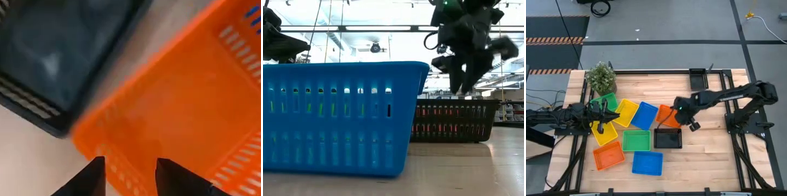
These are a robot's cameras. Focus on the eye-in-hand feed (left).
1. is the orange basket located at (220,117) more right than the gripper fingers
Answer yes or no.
yes
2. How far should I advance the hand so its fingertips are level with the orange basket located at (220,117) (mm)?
85 millimetres
